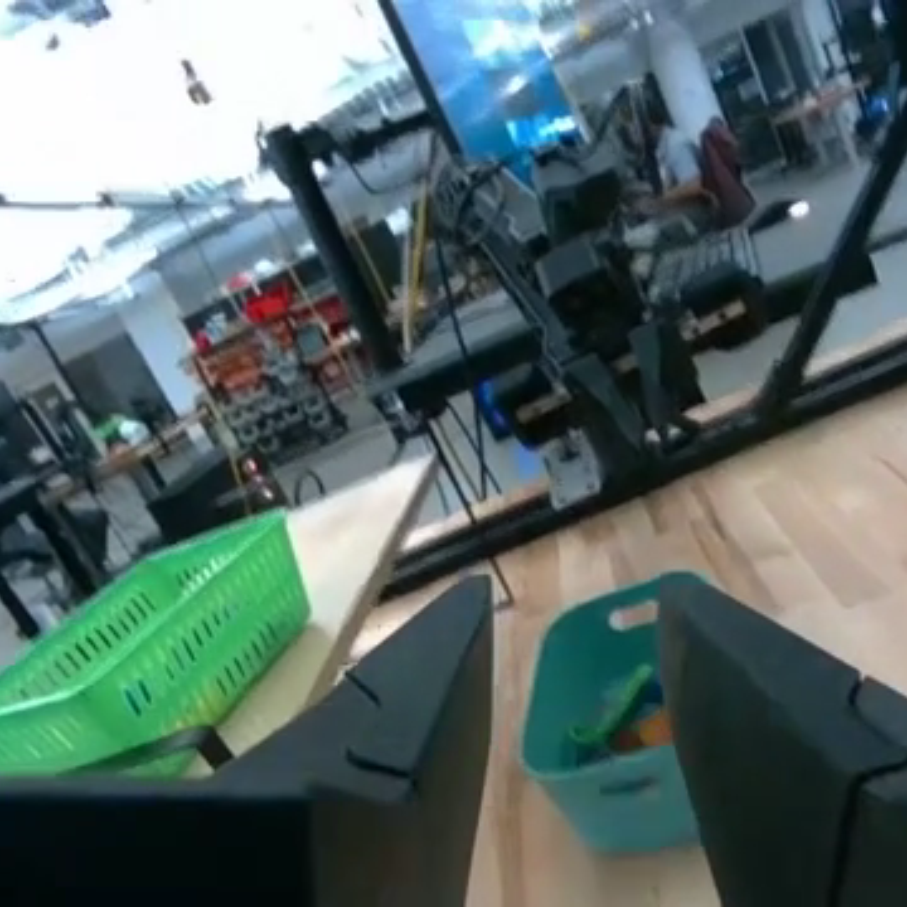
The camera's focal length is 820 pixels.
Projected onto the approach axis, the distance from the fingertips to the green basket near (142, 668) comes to 0.173 metres.
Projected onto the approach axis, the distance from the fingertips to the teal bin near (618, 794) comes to 0.194 metres.
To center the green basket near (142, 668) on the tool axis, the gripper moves 0.152 metres to the left and 0.129 metres down.
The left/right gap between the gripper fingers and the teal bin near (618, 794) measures 0.039 metres to the right.
